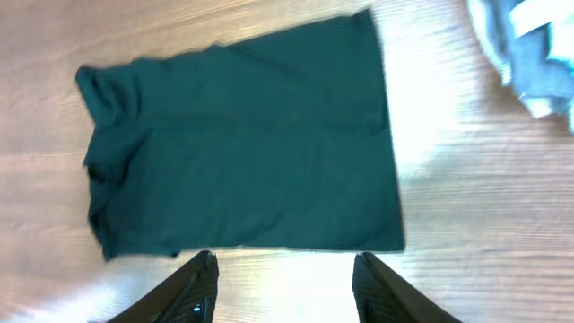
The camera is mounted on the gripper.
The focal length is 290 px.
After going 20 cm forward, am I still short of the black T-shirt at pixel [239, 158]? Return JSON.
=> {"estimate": true}
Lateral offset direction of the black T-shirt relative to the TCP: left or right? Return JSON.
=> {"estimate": "left"}
